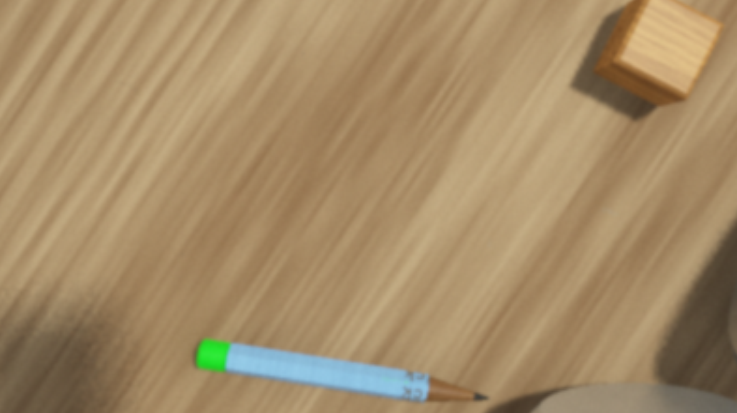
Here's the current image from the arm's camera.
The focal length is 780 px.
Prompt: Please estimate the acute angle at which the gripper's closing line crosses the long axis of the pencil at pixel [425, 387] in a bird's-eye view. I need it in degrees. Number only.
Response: 10

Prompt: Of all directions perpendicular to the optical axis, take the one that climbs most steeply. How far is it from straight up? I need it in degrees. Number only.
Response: 88

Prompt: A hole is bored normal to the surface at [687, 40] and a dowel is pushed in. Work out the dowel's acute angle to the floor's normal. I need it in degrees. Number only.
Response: 0

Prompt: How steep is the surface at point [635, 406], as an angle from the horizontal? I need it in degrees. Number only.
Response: 90

